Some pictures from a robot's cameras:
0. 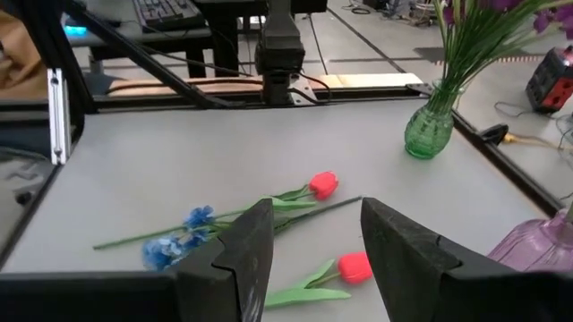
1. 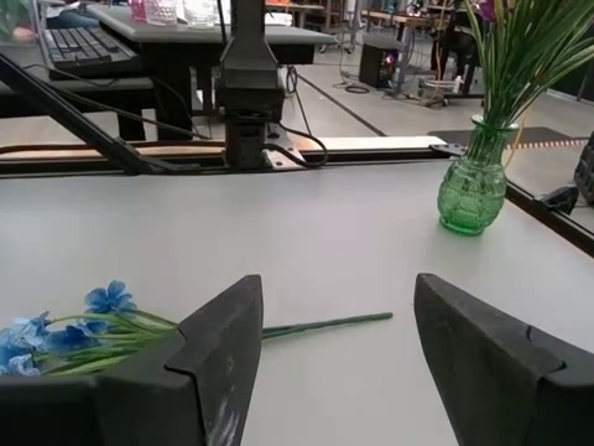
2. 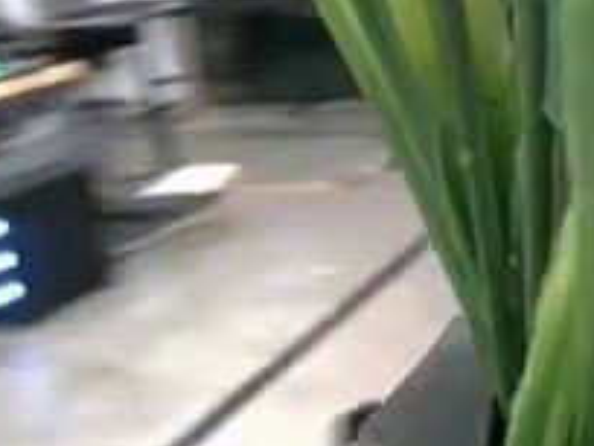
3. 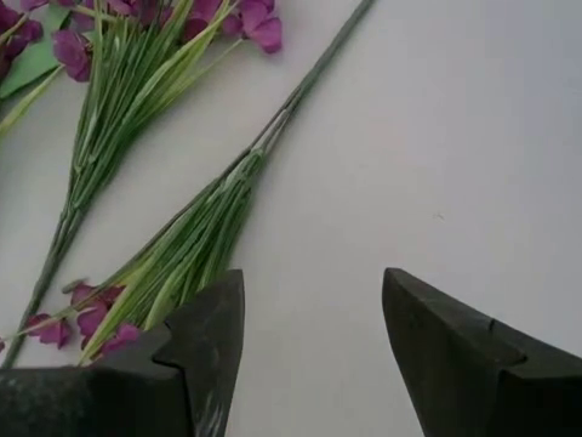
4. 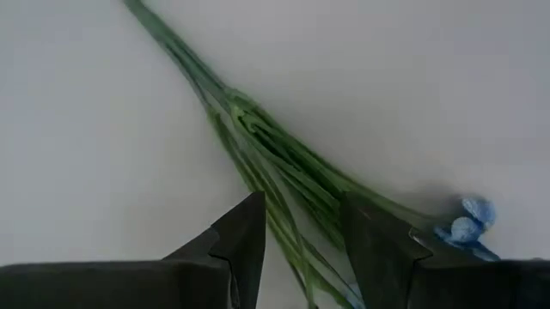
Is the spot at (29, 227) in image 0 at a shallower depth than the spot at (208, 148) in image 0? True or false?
True
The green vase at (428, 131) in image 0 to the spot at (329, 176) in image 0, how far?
19.5 cm
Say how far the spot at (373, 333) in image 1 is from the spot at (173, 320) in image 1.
16.5 cm
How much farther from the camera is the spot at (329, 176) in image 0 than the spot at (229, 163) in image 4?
31.4 cm
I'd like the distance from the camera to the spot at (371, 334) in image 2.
309.9 cm
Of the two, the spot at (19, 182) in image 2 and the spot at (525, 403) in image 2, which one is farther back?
The spot at (19, 182) in image 2
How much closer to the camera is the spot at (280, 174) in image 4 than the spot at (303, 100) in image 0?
49.8 cm
